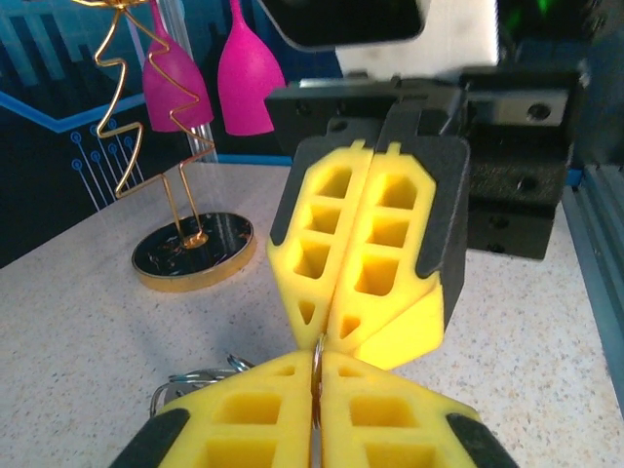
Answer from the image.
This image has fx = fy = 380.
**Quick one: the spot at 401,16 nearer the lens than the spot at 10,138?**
yes

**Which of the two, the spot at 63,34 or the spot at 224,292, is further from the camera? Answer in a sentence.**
Of the spot at 63,34 and the spot at 224,292, the more distant from the viewpoint is the spot at 63,34.

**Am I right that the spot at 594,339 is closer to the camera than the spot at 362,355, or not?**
no

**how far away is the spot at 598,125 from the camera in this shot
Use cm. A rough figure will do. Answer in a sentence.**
The spot at 598,125 sits 55cm from the camera.

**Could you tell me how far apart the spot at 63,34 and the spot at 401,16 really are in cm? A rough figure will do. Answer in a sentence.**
In the real scene, the spot at 63,34 and the spot at 401,16 are separated by 66cm, point to point.

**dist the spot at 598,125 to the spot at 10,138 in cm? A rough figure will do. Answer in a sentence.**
The straight-line distance between the spot at 598,125 and the spot at 10,138 is 84cm.

